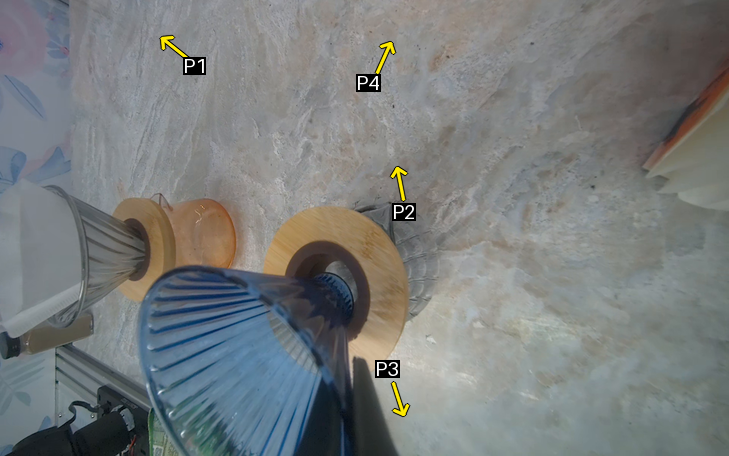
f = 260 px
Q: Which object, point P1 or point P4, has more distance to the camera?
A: Point P1
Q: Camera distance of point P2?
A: 24.6 cm
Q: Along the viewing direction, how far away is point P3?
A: 24.8 cm
